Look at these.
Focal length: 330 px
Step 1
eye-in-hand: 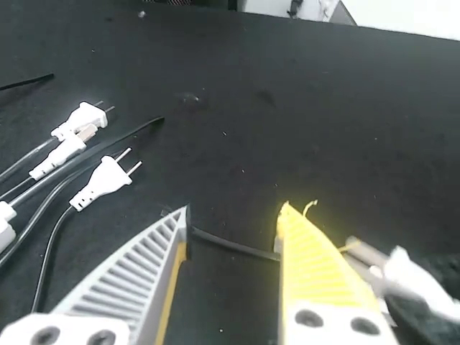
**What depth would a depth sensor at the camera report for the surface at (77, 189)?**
About 22.4 centimetres.

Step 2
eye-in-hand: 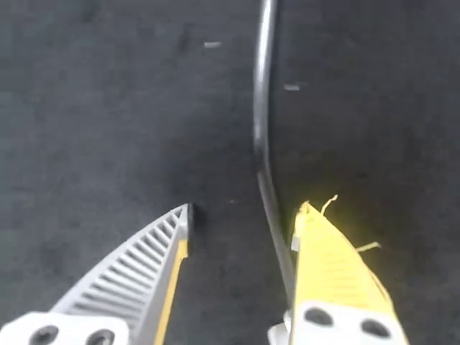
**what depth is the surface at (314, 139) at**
About 11.9 centimetres.

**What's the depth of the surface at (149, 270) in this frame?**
About 9.7 centimetres.

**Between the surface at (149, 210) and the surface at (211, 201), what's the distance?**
About 2.4 centimetres.

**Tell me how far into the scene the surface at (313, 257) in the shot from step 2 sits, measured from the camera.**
About 9.8 centimetres.

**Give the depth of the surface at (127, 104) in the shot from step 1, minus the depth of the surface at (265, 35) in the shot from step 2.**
18.2 centimetres.

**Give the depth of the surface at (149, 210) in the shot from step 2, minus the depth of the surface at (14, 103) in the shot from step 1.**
-14.2 centimetres.

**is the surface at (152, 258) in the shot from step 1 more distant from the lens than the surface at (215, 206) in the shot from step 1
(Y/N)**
N.

